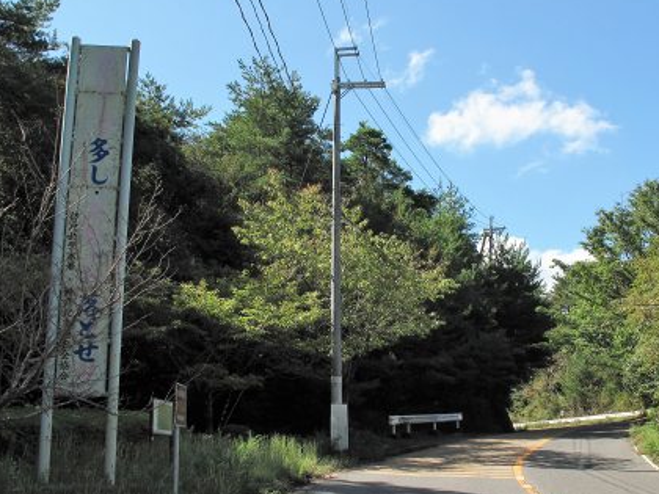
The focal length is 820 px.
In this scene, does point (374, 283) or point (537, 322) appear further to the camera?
point (537, 322)

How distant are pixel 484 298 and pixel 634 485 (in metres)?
26.3

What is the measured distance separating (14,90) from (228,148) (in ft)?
63.0

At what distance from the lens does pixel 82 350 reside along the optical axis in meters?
10.3

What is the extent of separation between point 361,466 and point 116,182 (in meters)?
11.7

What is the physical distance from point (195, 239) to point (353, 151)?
2728 centimetres

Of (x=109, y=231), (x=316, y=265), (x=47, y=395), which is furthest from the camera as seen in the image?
(x=316, y=265)

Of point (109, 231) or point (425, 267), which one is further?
point (425, 267)

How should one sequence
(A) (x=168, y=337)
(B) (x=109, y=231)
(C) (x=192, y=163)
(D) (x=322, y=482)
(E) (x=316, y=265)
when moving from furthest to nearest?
(C) (x=192, y=163), (E) (x=316, y=265), (A) (x=168, y=337), (D) (x=322, y=482), (B) (x=109, y=231)

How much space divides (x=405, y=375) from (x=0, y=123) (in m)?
19.2

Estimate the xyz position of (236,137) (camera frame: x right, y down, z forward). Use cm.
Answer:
(-452, -539, 4107)

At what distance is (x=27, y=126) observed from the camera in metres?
21.3

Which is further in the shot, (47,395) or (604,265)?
(604,265)

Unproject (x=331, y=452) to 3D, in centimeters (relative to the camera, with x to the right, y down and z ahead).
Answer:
(8, 527, 2095)

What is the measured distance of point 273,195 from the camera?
29.0 m

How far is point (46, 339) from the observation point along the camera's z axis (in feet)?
23.3

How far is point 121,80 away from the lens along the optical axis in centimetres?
1146

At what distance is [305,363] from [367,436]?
341 centimetres

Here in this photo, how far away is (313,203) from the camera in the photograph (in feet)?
87.4

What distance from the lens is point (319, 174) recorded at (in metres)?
39.7

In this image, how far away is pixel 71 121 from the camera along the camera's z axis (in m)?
11.2

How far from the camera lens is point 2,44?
25060mm

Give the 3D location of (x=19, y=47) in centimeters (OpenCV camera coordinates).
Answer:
(-1037, -671, 2901)
